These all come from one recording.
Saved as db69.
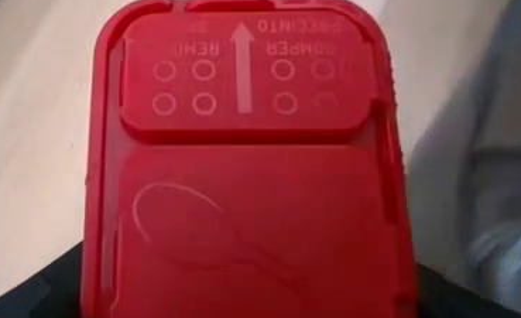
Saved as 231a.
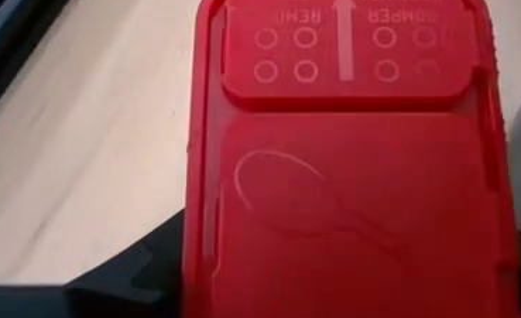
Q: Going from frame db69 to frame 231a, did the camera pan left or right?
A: Left.
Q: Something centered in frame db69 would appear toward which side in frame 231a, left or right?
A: Right.
